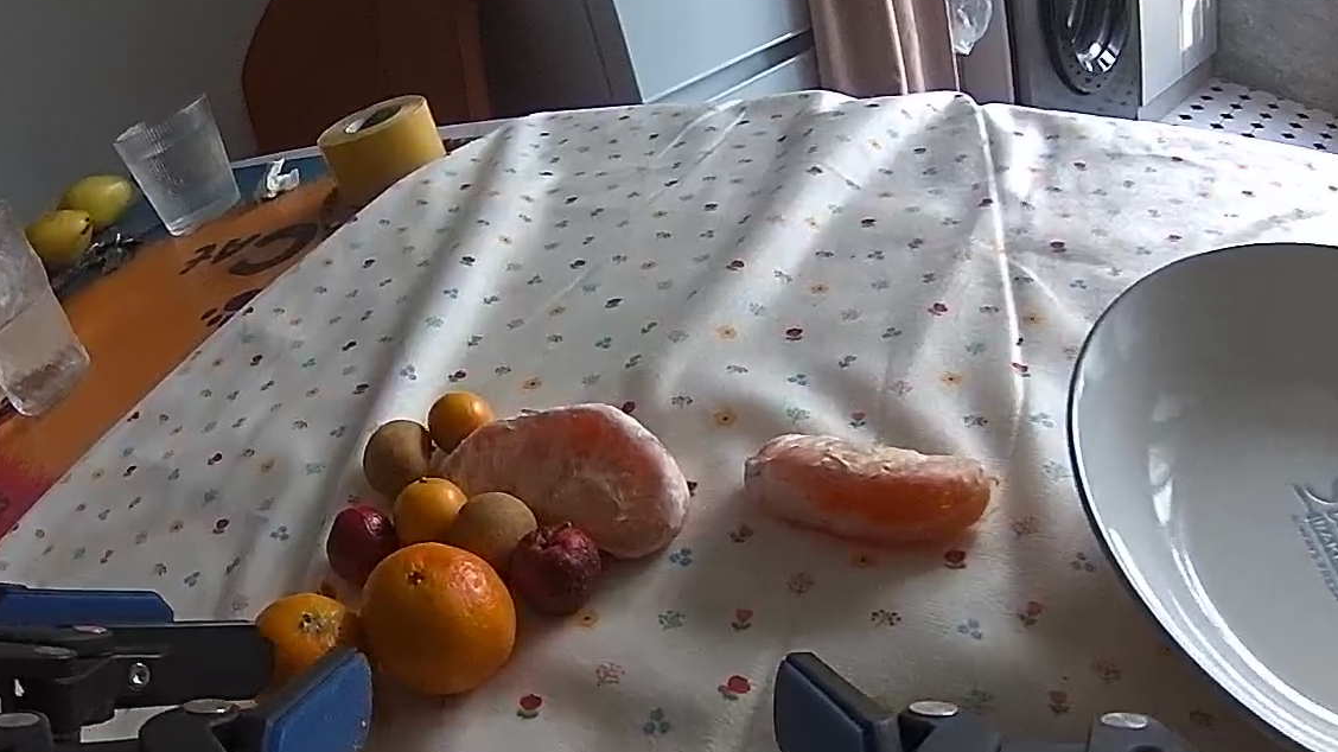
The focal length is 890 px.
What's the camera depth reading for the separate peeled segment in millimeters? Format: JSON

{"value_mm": 232}

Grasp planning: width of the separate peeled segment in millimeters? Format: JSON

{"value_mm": 28}

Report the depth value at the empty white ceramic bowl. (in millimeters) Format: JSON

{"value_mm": 222}

